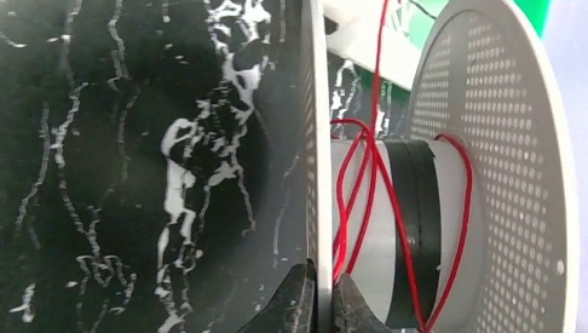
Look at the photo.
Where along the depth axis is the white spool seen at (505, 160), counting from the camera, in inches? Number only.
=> 6.7
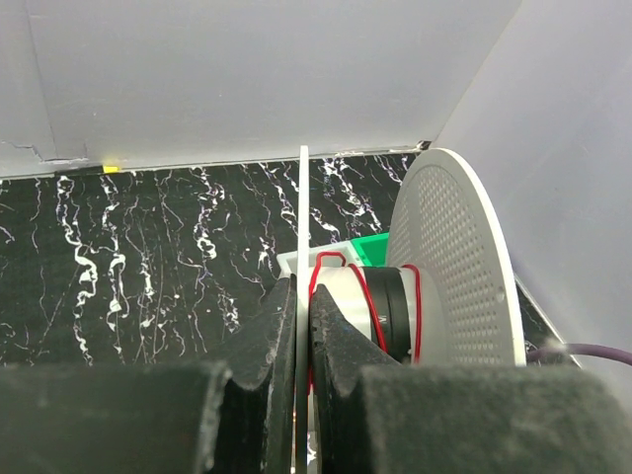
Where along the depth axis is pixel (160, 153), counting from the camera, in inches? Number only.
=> 29.2
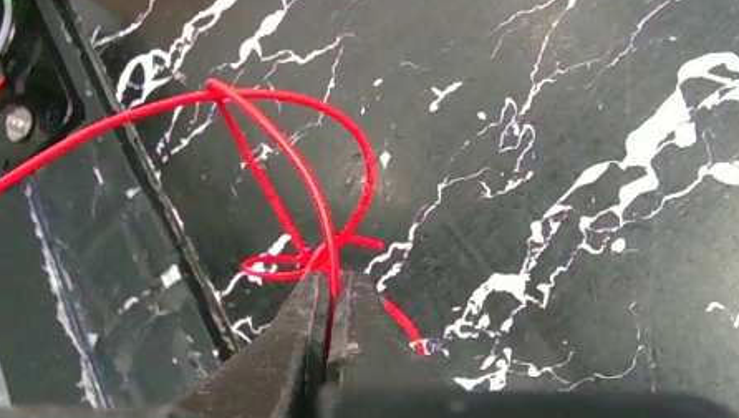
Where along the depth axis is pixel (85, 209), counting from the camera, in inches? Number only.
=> 14.7
